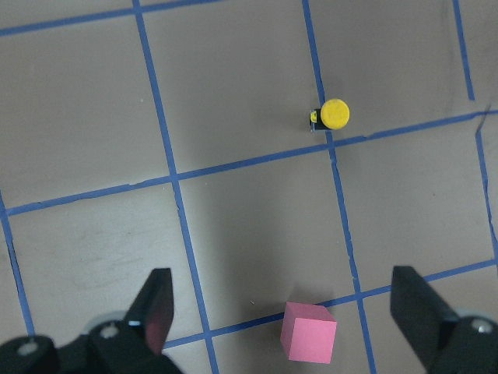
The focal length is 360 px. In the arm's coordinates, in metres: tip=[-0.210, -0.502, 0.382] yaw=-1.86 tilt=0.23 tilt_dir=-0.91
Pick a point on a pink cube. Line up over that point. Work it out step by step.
Pink cube: pixel (308, 329)
Spot straight below the gripper: (233, 208)
Gap right in the image ~ 0.095 m
Gap up in the image ~ -0.161 m
Image right, in the arm's axes = (cos(yaw), sin(yaw)) = (cos(-1.86), sin(-1.86)) = (-0.285, -0.958)
Image up, in the arm's axes = (-sin(yaw), cos(yaw)) = (0.958, -0.285)
Move = gap right * image right + gap up * image up = 0.095 * (-0.285, -0.958) + (-0.161) * (0.958, -0.285) = (-0.181, -0.045) m
New position = tip + move = (-0.210, -0.502) + (-0.181, -0.045) = (-0.391, -0.547) m
Distance to move = sqrt((-0.181)**2 + (-0.045)**2) = 0.187 m
Already lined up (within 0.02 m)? 0.187 >= 0.02, so no
